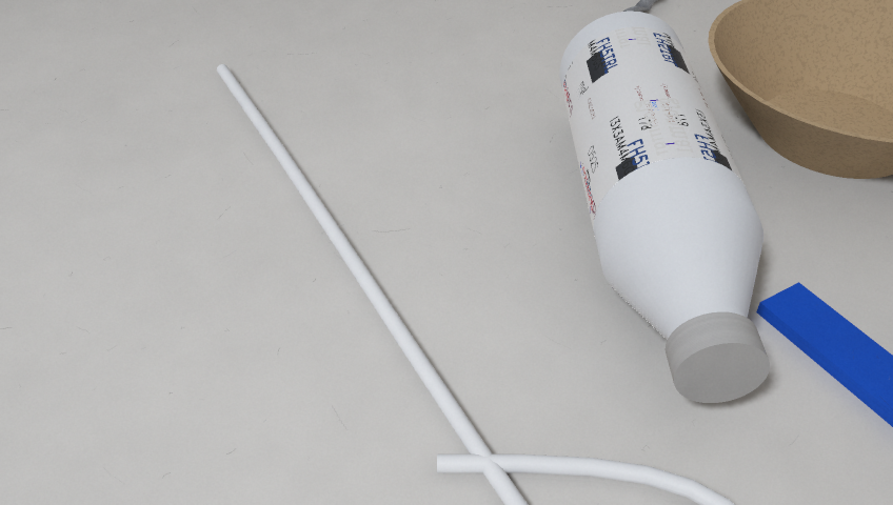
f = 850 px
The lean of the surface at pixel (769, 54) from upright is 38 degrees.
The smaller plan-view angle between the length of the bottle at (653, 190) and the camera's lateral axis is 89 degrees.
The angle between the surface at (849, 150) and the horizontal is 53 degrees.
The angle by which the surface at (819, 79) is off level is 52 degrees.
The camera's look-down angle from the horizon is 43 degrees.
